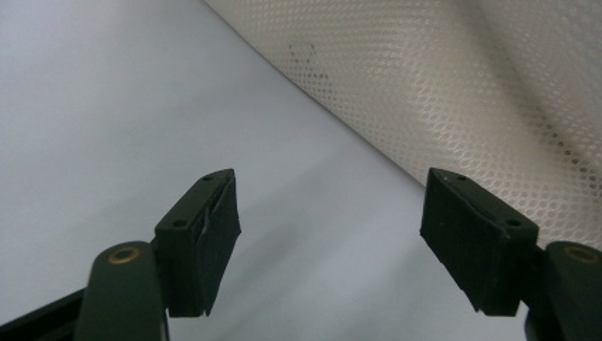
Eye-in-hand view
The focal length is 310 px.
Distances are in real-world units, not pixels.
Between the spot at pixel (161,64) and the spot at pixel (159,212), the distance is 9.7 cm.
The image puts the spot at pixel (33,165) at a depth of 14.7 cm.
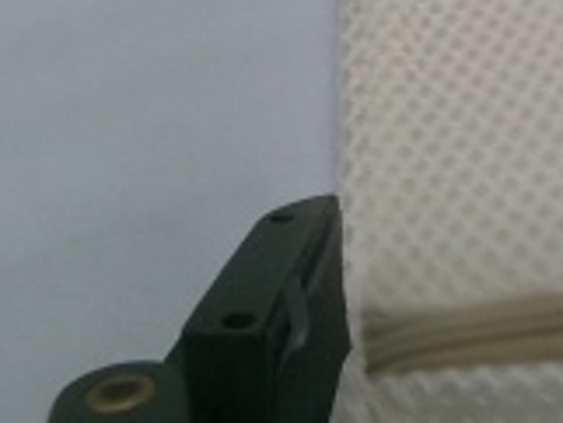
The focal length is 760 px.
Between the spot at pixel (407,337) and the zipper located at (547,319), the distance is 2.2 cm.
The image puts the zipper located at (547,319) at a depth of 11.4 cm.
